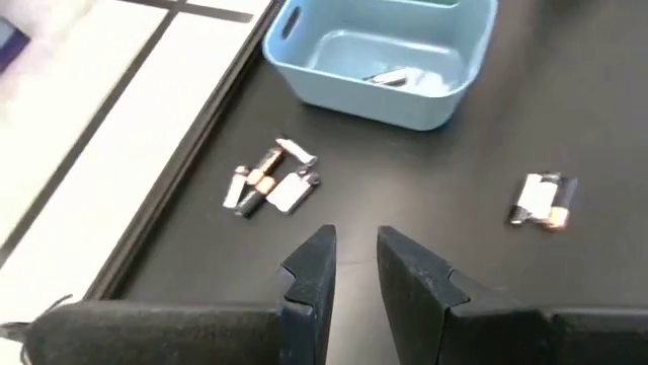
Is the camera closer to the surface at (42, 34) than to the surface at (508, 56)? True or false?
false
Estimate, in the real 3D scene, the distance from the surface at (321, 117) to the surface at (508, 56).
about 227 millimeters
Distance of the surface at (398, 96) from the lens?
about 297 millimeters
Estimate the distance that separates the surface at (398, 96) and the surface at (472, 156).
about 105 millimeters
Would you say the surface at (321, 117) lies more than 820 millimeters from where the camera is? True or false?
false
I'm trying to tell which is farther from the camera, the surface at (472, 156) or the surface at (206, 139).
the surface at (206, 139)
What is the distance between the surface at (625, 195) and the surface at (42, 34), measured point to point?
about 2715 millimeters
